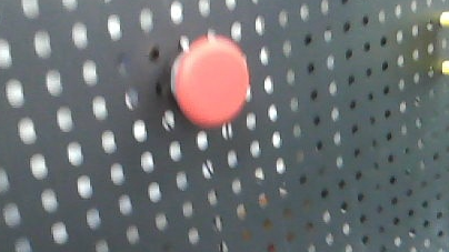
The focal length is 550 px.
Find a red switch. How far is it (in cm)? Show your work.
Position in the image: (211, 76)
Edges: (210, 36), (210, 127)
Size in pixels = 127 - 36 = 91 px
True size ≈ 3.9 cm
Depth = focal length × true size / size in pixels = 550 × 3.9 / 91 = 23.6 cm
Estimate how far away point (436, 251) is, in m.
0.411
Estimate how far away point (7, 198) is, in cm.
22.0
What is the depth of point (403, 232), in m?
0.383
